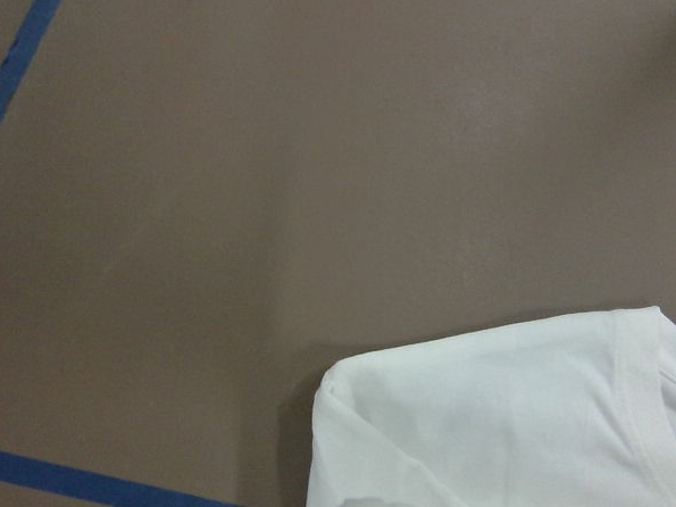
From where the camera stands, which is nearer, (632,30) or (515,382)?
(515,382)

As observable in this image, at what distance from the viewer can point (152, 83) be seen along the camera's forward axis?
23.7 centimetres

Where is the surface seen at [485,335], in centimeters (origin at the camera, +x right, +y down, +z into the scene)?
(6.8, 3.8, 24.2)

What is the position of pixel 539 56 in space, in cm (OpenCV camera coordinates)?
(11.1, -10.9, 29.5)

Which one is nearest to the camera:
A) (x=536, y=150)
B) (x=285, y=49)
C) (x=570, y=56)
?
(x=285, y=49)

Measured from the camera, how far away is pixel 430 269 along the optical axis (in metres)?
0.25

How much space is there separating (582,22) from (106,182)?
275 millimetres

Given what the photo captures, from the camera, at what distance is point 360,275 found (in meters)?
0.24

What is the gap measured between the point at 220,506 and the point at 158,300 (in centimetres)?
8.5

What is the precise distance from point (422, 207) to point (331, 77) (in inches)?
3.04

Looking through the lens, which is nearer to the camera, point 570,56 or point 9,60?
point 9,60

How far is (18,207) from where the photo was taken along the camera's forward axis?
21.1 cm

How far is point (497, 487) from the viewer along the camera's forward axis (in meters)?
0.23

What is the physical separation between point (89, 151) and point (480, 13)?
0.702 ft

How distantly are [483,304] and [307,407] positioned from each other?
3.78 inches

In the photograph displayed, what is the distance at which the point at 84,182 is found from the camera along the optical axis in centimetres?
22.0

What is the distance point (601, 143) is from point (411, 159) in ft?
0.37

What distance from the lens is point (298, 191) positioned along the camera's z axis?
24.1cm

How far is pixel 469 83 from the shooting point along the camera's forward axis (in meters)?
0.28

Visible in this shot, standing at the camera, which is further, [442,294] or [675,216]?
[675,216]

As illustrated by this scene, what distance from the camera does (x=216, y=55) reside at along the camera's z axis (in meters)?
0.25

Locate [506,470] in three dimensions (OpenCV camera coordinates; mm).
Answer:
(73, 94, 228)

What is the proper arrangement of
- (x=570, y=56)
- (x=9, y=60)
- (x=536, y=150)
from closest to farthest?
1. (x=9, y=60)
2. (x=536, y=150)
3. (x=570, y=56)
